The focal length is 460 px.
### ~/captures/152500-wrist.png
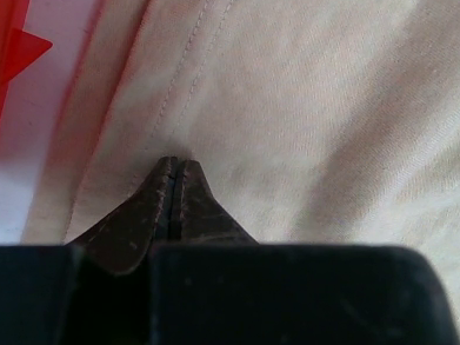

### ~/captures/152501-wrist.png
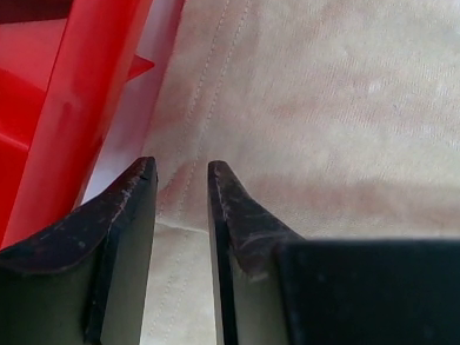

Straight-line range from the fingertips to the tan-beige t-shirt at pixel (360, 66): 7.3 centimetres.
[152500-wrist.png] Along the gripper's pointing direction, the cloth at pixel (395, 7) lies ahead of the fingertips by 3.1 centimetres.
